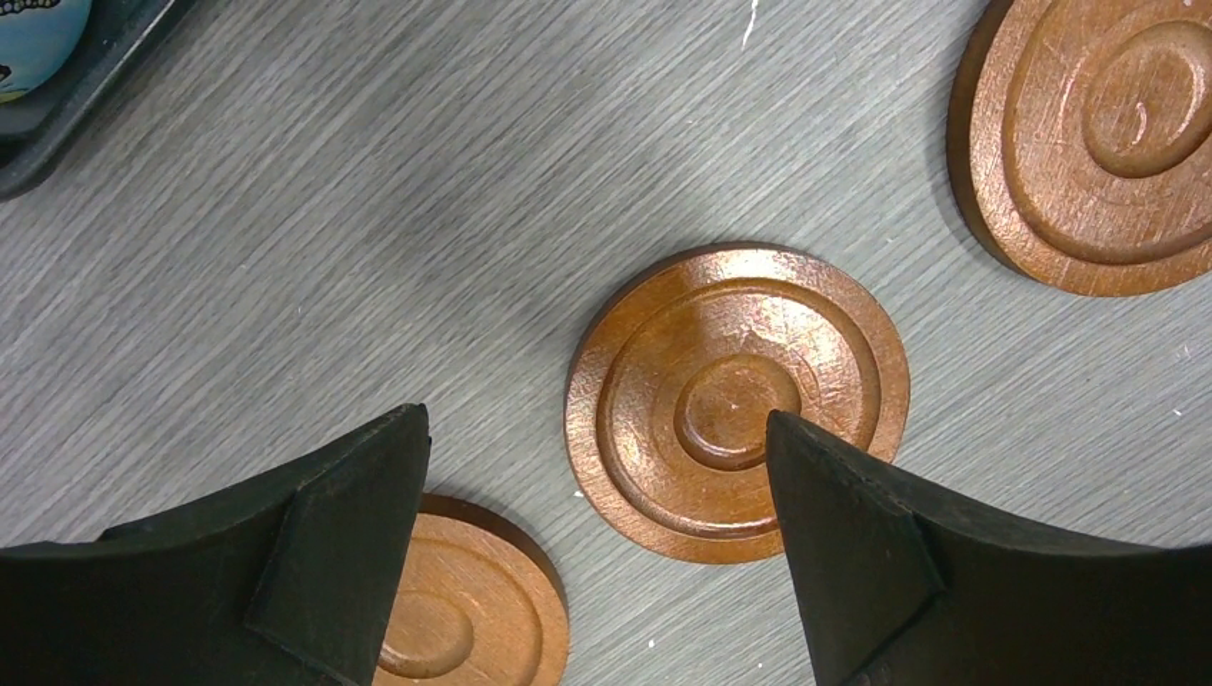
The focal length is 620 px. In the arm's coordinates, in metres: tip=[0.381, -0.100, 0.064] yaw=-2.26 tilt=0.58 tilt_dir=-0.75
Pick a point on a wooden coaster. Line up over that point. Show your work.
Wooden coaster: pixel (742, 335)
Where the gripper would land: (592, 369)
Error right in the picture ≈ 0.045 m
Error up in the picture ≈ 0.010 m
Picture right, in the arm's axes = (cos(yaw), sin(yaw)) = (cos(-2.26), sin(-2.26)) = (-0.636, -0.772)
Picture up, in the arm's axes = (-sin(yaw), cos(yaw)) = (0.772, -0.636)
Move = error right × picture right + error up × picture up = 0.045 × (-0.636, -0.772) + 0.010 × (0.772, -0.636) = (-0.021, -0.041) m
Goal = tip + move = (0.381, -0.100) + (-0.021, -0.041) = (0.360, -0.141) m
Distance to move = √((-0.021)² + (-0.041)²) = 0.046 m
Lined up before moving (within 0.02 m)? 0.046 ≥ 0.02, so no
